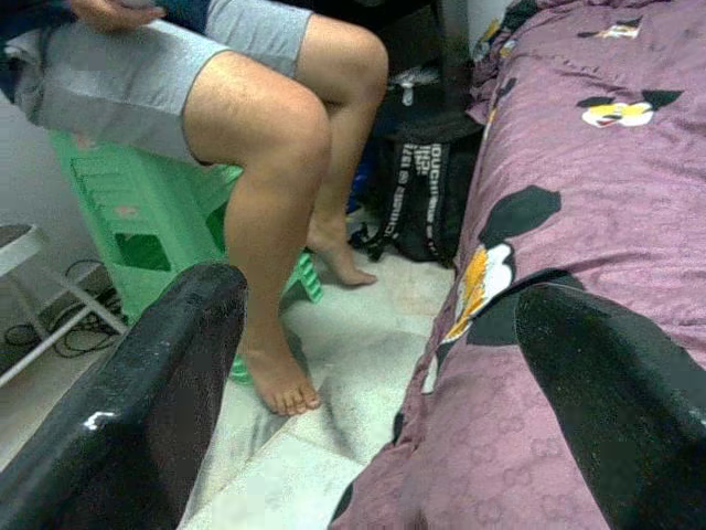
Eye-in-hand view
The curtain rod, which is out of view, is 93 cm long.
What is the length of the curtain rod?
93 cm
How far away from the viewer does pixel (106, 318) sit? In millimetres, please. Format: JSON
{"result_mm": 1014}
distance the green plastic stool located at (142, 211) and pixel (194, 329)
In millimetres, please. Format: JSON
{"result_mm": 779}
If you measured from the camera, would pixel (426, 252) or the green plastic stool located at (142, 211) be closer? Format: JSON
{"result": "green plastic stool located at (142, 211)"}
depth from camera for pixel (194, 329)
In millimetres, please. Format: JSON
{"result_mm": 71}
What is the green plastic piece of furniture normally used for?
Sitting on
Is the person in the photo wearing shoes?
No, the person's feet are bare.
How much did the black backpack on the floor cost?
The photo doesn't show its price, so I can't tell.
